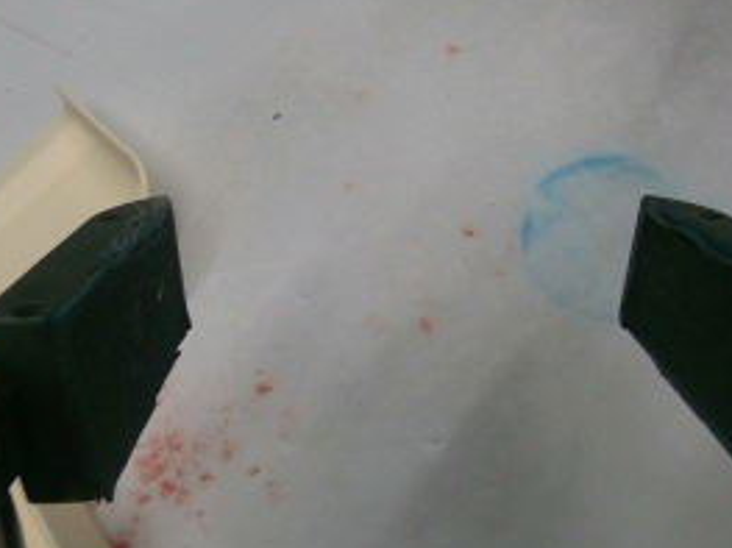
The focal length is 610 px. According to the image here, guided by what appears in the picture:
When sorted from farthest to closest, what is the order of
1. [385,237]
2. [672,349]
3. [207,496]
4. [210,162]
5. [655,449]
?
[210,162] > [385,237] > [207,496] > [655,449] > [672,349]

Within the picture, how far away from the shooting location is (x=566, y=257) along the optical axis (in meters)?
0.154

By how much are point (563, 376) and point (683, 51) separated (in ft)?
0.348

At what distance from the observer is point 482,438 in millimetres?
139

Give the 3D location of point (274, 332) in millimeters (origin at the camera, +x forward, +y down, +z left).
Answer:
(167, 16, 25)

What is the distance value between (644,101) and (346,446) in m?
0.126

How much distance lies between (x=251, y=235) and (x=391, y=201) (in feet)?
0.145

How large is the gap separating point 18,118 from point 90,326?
0.711 ft

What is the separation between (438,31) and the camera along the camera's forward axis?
20.6 cm

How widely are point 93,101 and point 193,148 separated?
62 mm

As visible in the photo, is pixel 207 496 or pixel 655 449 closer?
pixel 655 449

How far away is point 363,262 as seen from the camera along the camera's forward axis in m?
0.170

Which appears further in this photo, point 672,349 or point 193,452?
point 193,452

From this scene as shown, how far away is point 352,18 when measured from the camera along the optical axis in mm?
222

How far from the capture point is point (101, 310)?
81 millimetres

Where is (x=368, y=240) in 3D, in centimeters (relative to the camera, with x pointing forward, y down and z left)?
(17.3, -1.0, -0.1)

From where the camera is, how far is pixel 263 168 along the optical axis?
0.198 metres

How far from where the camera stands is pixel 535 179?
16.8cm

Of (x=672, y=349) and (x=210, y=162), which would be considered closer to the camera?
(x=672, y=349)

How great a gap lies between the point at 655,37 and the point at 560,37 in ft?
0.091

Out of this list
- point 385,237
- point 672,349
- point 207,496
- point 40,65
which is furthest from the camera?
point 40,65

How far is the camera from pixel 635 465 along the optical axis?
127 mm

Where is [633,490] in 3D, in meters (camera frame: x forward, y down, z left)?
(0.125, 0.045, -0.056)
